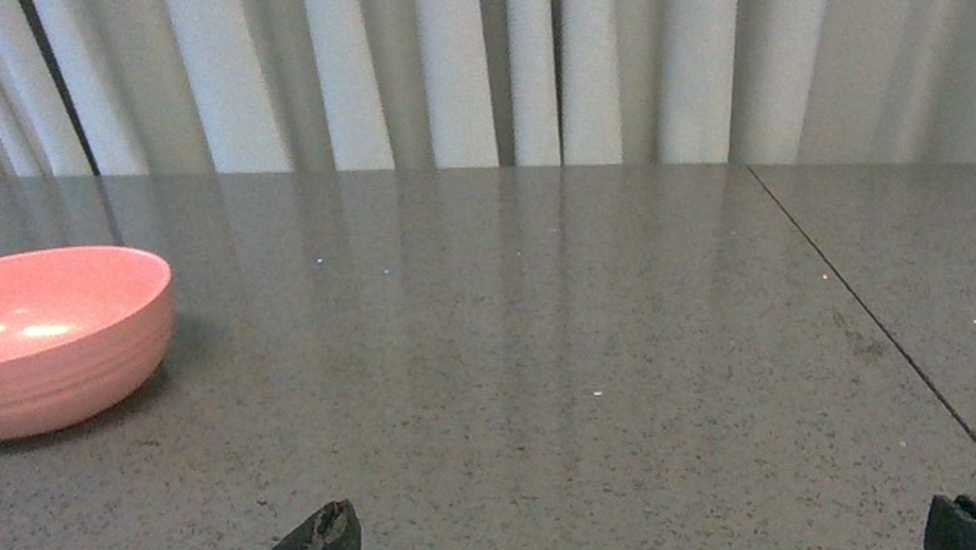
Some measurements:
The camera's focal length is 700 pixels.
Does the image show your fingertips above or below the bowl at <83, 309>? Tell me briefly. In the image, the fingertips are below the bowl at <83, 309>.
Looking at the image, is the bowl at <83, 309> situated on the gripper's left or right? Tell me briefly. Compared with the jaws, the bowl at <83, 309> is off to the left.
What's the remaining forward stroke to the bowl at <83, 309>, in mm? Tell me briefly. Looking down the gripper's axis, the fingertips are behind the bowl at <83, 309> by 268 mm.
